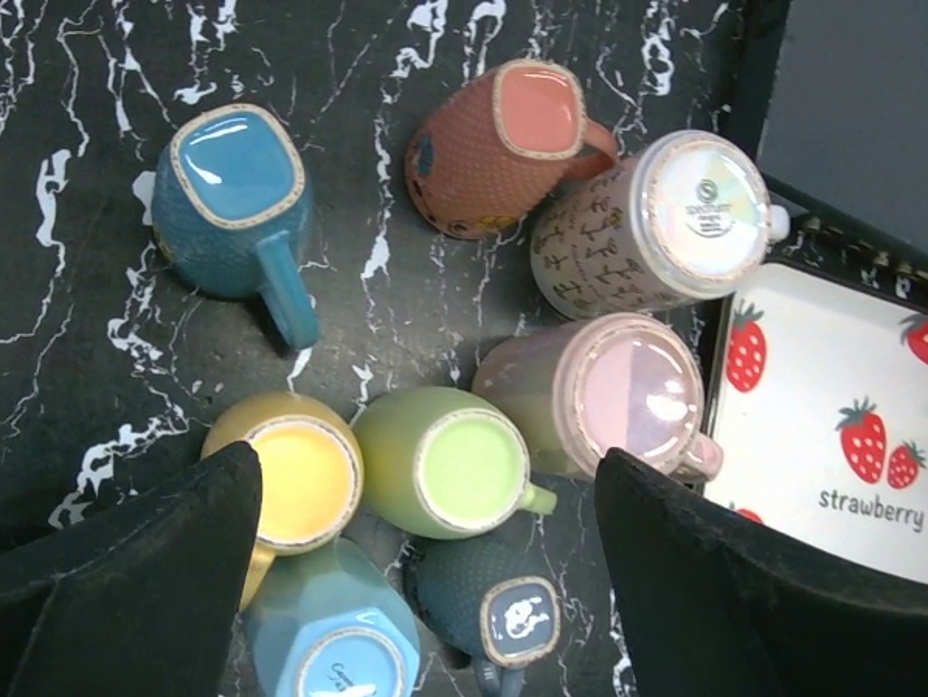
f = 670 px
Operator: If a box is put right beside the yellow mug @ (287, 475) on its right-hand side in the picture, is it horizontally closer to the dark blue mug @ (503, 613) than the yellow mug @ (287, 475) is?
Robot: yes
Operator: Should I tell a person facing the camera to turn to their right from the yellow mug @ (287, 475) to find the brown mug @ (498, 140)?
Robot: no
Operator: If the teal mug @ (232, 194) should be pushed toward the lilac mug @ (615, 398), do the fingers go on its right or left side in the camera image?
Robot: left
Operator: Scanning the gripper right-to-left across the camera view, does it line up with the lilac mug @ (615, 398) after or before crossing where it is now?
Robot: before
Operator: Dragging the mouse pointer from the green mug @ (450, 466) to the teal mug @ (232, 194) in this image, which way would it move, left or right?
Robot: left
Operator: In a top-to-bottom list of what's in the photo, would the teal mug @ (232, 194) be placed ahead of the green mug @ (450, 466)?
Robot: yes
